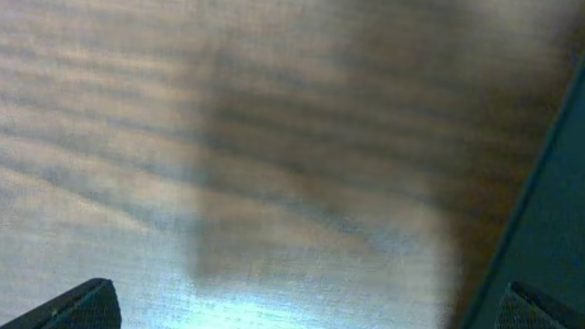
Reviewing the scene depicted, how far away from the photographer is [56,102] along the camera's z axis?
0.550 ft

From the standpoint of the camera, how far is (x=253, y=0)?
0.169 m

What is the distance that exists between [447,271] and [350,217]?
0.043 meters

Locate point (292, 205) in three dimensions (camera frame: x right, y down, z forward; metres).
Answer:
(0.000, 0.016, 0.163)

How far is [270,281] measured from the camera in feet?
0.527

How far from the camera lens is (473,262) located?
0.521ft

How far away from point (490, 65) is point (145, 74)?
0.141 m

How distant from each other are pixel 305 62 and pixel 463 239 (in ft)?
0.309

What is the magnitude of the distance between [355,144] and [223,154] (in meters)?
0.053

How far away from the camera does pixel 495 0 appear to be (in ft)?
0.547

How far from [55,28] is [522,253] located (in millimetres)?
201

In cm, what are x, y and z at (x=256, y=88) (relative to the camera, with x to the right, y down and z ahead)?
(-1.4, -3.1, 16.6)

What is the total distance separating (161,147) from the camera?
0.542 ft

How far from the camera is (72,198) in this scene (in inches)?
6.49

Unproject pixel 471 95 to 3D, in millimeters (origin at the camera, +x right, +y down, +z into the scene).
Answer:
(73, -28, 164)

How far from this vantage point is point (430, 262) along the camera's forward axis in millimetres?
160

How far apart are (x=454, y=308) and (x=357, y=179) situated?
0.062 m

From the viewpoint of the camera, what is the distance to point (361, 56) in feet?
0.546
